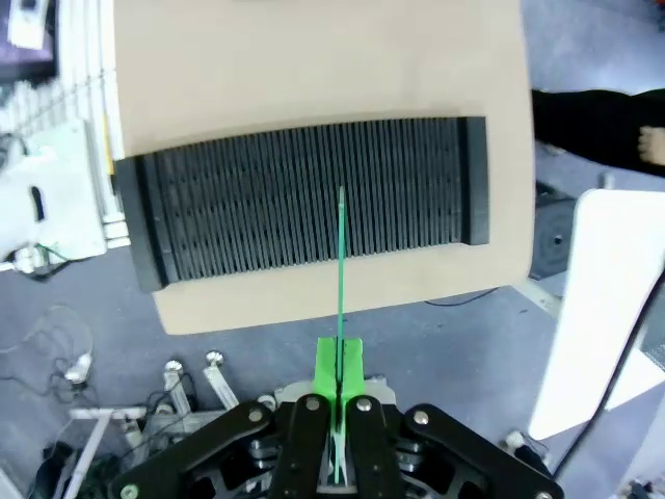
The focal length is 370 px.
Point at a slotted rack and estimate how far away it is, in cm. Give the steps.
Pixel: (230, 208)
Edge pixels: (297, 128), (316, 261)
Apparent size = sqrt((316 - 297)^2 + (261 - 128)^2) = 134 px
Physical size: about 17.7 cm
Depth = focal length * physical size / apparent size = 370 * 17.7 / 134 = 48.9 cm
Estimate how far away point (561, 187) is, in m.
1.511
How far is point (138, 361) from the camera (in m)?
1.487
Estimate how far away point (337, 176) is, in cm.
46.6
